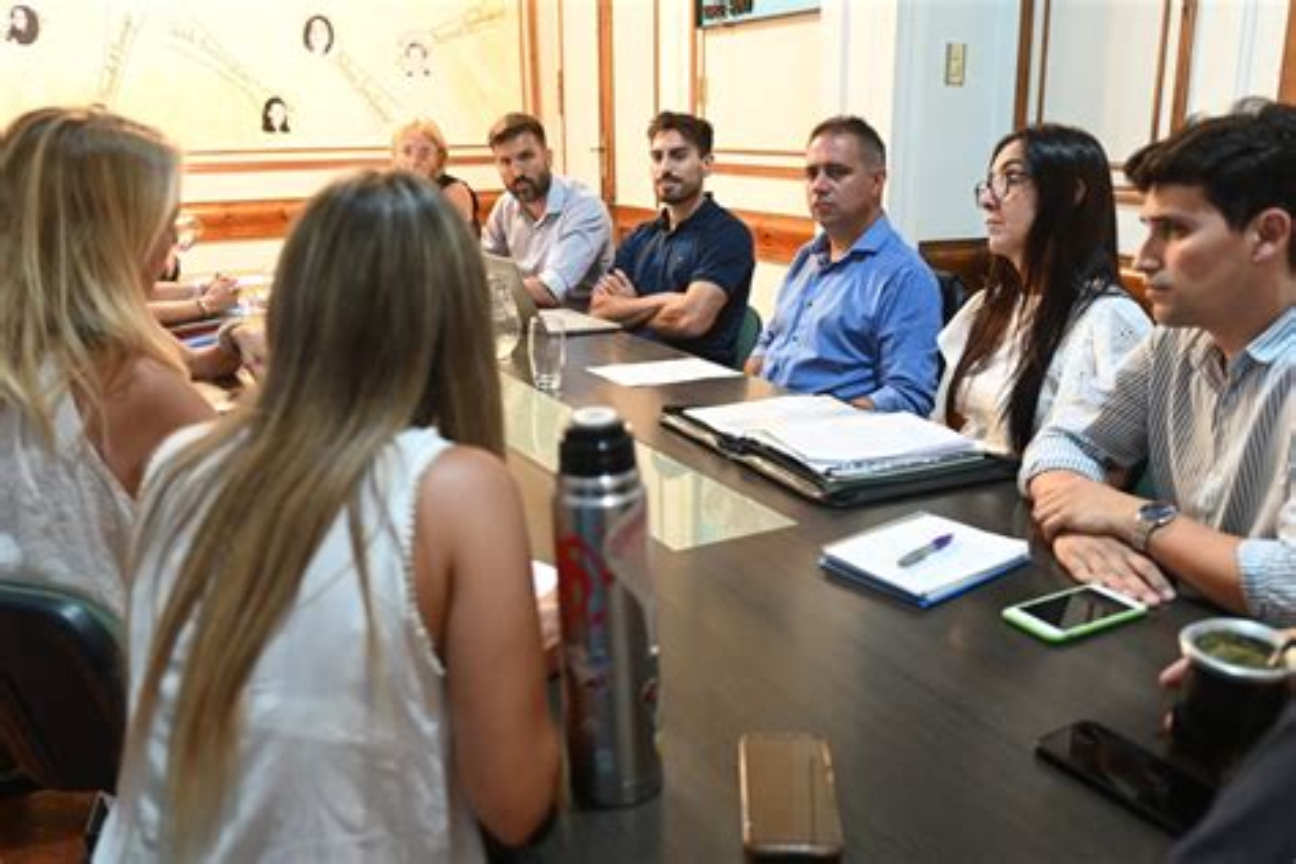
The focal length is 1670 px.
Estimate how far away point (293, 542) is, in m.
1.317
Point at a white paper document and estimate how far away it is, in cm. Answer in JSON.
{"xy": [835, 433], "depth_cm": 207.6}
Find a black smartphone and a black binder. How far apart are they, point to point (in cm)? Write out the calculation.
Black smartphone: pixel (1127, 775), depth ≈ 138.9 cm
Black binder: pixel (846, 477), depth ≈ 192.9 cm
Gap across the image ≈ 28.8 cm
Depth gap = 192.9 - 138.9 = 54.0 cm
Total distance = √(gap across the image² + depth gap²) = √(28.8² + 54.0²) = 61.2 cm
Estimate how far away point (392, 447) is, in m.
1.344
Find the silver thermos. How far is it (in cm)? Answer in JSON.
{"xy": [605, 613], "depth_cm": 134.1}
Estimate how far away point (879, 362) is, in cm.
279.0
